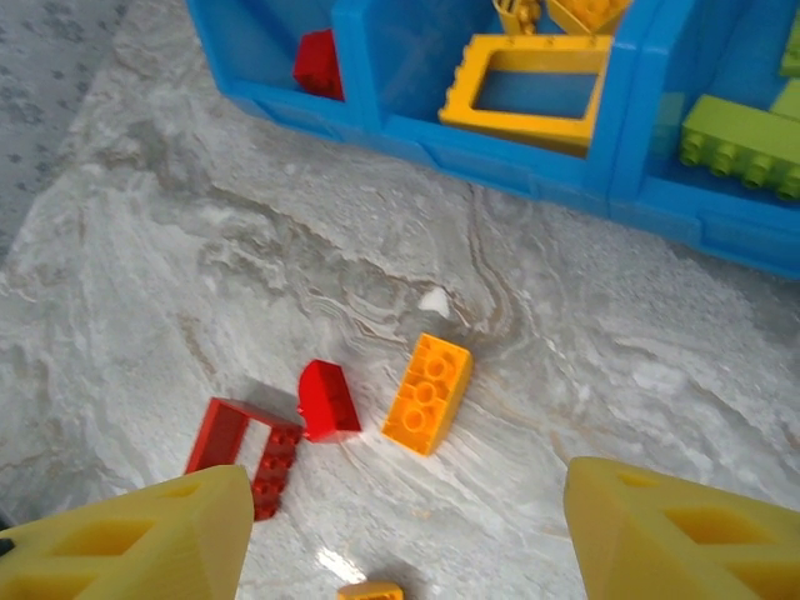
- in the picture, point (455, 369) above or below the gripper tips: above
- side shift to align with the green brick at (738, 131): 0.16 m to the right
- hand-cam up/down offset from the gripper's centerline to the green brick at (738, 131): 0.05 m up
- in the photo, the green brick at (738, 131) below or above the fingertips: above
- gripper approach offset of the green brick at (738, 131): 0.18 m
